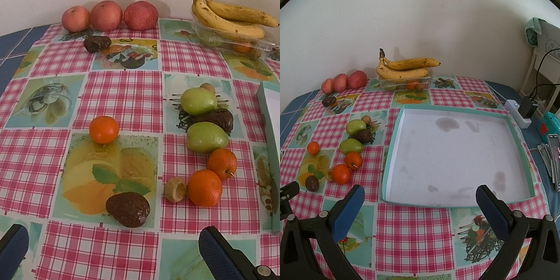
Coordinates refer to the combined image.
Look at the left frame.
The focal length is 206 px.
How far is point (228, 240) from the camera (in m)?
0.19
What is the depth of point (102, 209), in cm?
22.0
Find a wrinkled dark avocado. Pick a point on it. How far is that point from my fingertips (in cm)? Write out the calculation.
Where the fingertips would meet: pixel (111, 219), depth ≈ 13.1 cm
Wrinkled dark avocado: pixel (129, 210), depth ≈ 19.0 cm
Forward = object depth - fingertip depth = 19.0 - 13.1 = 5.9 cm
Right of the fingertips ≈ 1.6 cm
Down from the fingertips ≈ 0.7 cm
Straight-line distance = √(forward² + right² + down²) = √(5.9² + 1.6² + 0.7²) = 6.2 cm
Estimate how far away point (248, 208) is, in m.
0.20
